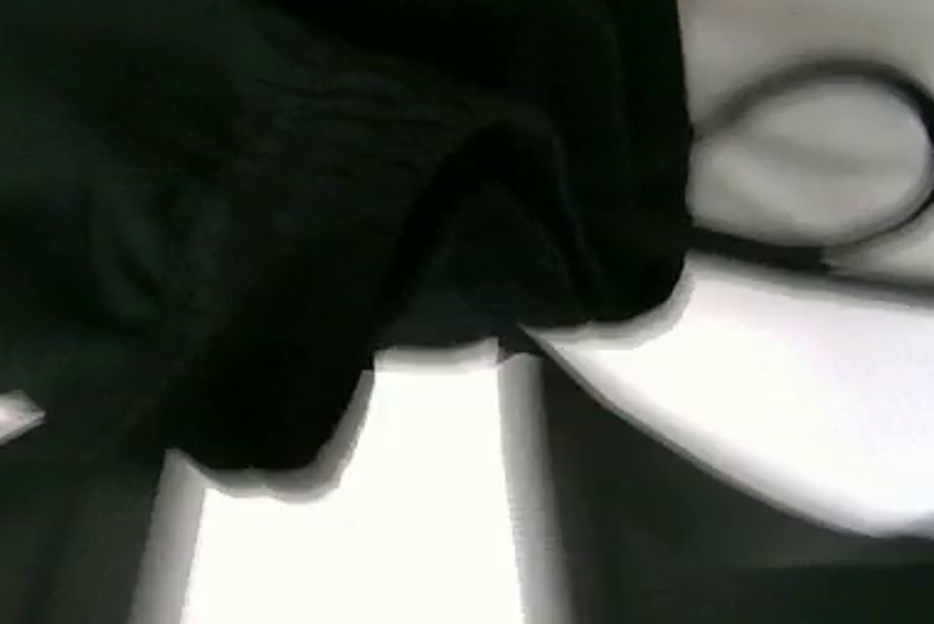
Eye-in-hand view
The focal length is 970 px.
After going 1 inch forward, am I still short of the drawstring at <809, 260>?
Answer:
yes
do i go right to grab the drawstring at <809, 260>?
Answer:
yes
